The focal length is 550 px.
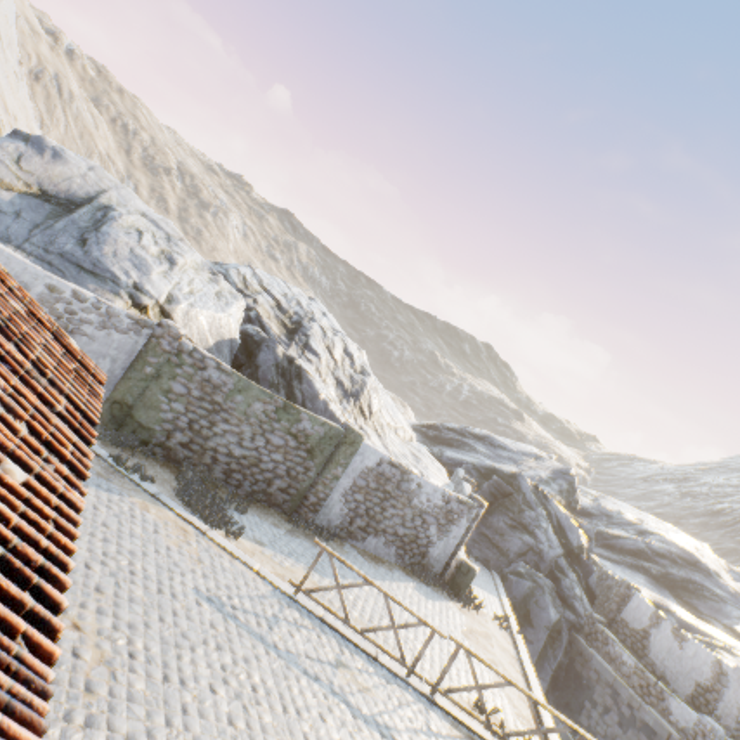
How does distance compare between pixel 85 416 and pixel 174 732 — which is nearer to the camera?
pixel 85 416

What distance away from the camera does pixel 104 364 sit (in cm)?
1444

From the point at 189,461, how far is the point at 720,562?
3828 cm

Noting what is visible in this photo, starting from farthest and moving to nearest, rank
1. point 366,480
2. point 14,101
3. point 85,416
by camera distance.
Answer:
point 14,101, point 366,480, point 85,416

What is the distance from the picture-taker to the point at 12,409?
4387mm

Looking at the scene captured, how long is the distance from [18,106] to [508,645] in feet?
163

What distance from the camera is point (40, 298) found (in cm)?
1307

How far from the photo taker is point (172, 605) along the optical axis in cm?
992

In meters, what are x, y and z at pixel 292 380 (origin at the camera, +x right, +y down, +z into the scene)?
(-2.68, 0.25, 19.76)

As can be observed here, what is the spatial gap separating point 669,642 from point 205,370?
21611 millimetres

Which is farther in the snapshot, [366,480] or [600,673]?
[600,673]

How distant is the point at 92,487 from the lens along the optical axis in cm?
1197

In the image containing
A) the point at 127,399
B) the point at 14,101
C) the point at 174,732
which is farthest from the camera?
the point at 14,101

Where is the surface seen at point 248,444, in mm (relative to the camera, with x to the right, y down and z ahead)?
(-3439, 2031, 16486)

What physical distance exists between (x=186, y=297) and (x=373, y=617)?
1052 centimetres

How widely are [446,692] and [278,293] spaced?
19468 millimetres

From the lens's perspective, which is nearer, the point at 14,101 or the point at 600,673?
the point at 600,673

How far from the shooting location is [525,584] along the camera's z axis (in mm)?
26149

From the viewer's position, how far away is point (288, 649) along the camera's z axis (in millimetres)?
10816

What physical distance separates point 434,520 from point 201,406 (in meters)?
8.98

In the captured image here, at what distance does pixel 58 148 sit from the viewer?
18403 millimetres

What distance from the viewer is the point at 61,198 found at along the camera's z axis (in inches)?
676

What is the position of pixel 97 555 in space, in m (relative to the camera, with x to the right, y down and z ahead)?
(-4.52, 3.02, 9.96)
